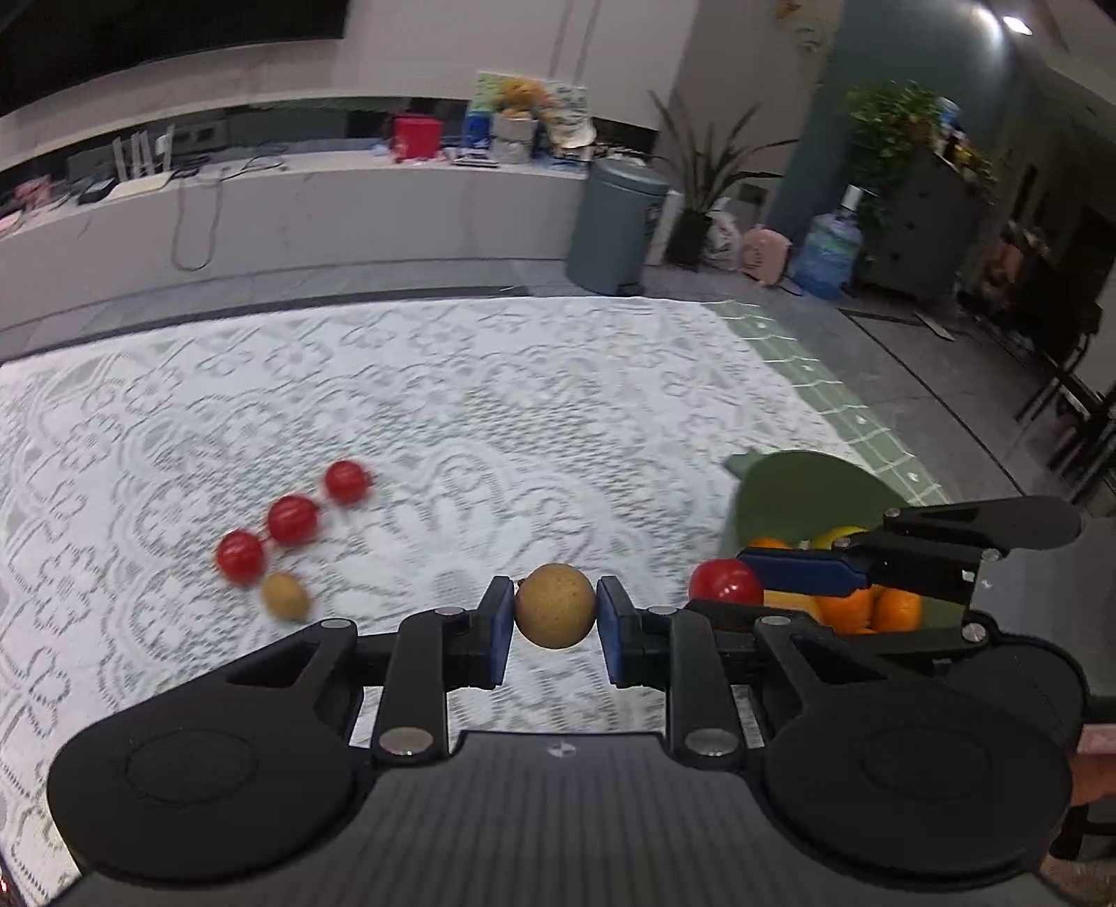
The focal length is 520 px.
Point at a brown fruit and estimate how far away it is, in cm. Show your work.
Position in the image: (556, 603)
Edges: (554, 564), (554, 649)
Span in the image = 649 − 564 = 85 px
Physical span ≈ 2.5 cm
Distance from the camera = focal length × physical span ÷ span in the image = 520 × 2.5 ÷ 85 = 15.3 cm
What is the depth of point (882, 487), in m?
0.334
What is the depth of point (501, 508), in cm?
34.8
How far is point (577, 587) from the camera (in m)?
0.145
